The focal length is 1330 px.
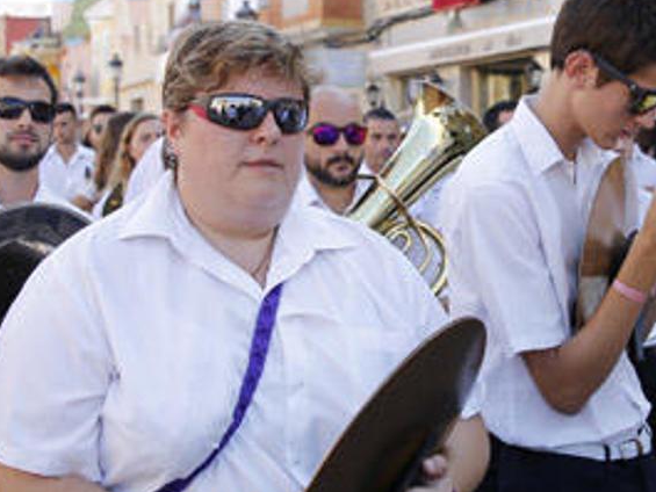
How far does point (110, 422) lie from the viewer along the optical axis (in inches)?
80.7

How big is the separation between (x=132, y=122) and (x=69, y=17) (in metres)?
53.2

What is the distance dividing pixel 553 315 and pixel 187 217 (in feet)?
3.01

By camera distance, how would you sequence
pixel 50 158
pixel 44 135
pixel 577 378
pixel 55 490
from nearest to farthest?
pixel 55 490 → pixel 577 378 → pixel 44 135 → pixel 50 158

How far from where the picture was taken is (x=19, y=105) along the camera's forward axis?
4.26 meters

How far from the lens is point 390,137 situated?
8539mm

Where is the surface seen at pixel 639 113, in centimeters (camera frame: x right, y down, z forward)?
(67, -29, 284)

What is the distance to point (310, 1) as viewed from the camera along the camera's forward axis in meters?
25.6

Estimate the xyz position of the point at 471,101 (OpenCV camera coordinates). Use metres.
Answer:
(2.23, -2.24, 20.57)

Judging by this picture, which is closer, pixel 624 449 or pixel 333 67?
pixel 624 449

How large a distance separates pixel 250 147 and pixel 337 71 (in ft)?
68.7

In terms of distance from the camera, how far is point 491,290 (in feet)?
8.97

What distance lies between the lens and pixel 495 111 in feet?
31.0

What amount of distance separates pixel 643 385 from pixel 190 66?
3452 mm

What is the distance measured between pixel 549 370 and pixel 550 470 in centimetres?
26

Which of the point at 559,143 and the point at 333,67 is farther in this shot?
the point at 333,67

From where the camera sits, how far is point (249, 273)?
2.17m

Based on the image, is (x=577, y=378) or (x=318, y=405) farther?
(x=577, y=378)

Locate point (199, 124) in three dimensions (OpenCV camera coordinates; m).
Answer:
(-0.21, -0.20, 2.19)

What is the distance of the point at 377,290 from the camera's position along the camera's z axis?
7.22ft

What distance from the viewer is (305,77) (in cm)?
229

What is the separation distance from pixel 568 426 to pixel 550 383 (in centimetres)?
14

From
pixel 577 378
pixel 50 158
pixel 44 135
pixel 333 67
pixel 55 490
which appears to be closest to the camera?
pixel 55 490
